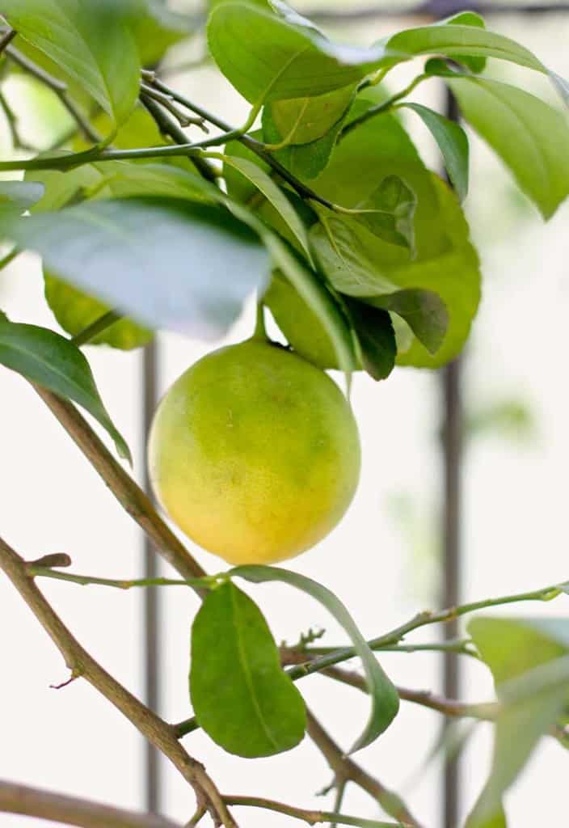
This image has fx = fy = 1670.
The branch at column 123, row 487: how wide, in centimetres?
0.8cm
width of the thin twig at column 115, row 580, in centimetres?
0.3cm
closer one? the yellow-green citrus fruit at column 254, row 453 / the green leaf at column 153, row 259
The green leaf
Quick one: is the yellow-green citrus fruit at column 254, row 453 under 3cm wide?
No
